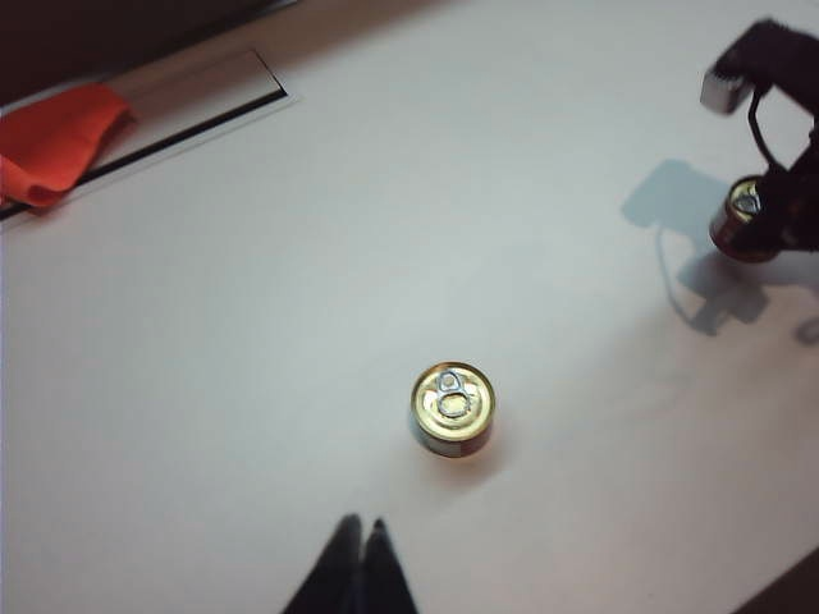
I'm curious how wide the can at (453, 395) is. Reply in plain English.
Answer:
A gripper closing on the can at (453, 395) needs an opening of about 4.9 cm.
